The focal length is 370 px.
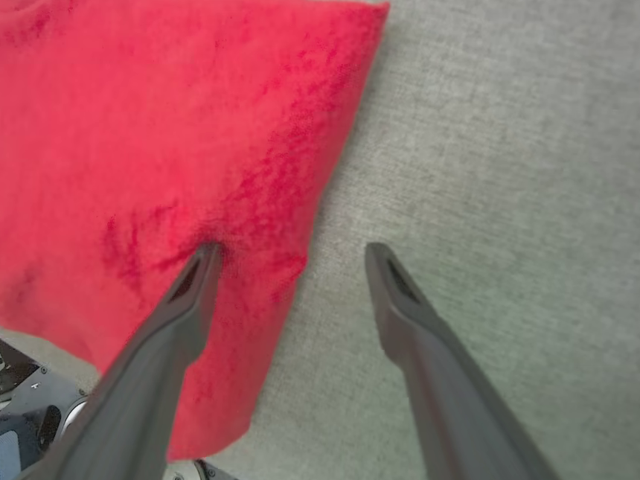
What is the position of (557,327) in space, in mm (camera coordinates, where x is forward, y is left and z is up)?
(113, -70, -26)

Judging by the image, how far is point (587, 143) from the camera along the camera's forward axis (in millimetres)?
108

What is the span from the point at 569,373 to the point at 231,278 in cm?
10.7

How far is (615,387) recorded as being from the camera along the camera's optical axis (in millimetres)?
113

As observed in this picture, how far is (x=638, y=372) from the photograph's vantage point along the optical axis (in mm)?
111

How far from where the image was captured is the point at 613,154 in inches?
4.22

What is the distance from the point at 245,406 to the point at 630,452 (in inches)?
4.85

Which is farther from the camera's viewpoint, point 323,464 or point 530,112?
point 323,464

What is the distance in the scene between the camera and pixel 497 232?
0.113 m

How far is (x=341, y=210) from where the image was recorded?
4.78 inches

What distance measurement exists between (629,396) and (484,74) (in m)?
0.105

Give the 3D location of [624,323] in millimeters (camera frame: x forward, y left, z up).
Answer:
(110, -88, -24)

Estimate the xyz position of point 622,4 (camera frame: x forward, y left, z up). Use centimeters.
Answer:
(10.5, -8.6, 6.7)

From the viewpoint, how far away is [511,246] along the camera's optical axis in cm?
11.3

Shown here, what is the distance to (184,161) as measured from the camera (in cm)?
11.0

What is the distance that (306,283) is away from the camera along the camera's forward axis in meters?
0.127

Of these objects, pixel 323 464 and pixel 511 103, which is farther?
pixel 323 464

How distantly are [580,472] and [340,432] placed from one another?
0.247ft

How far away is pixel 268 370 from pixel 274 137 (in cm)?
8.3

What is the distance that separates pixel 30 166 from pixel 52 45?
44mm
